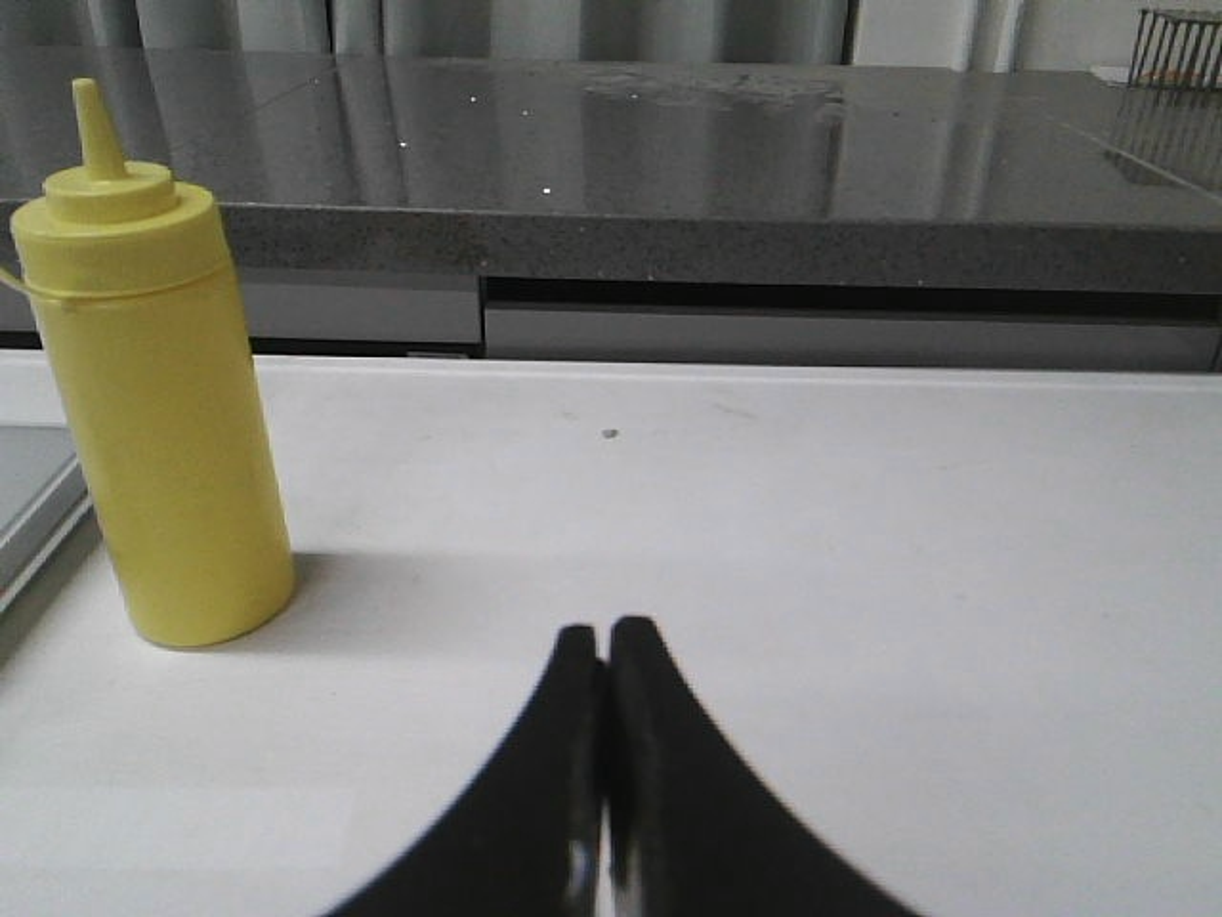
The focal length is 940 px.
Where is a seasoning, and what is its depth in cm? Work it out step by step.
Location: (153, 383)
Edges: (79, 165), (257, 628)
Span in pixels = sqrt((257 - 79)^2 + (628 - 165)^2) = 496 px
Physical span ≈ 17.5 cm
Depth = focal length * physical span / span in pixels = 940 * 17.5 / 496 = 33.2 cm
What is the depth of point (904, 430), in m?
0.515
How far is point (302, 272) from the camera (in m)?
0.574
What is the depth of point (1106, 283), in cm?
54.6
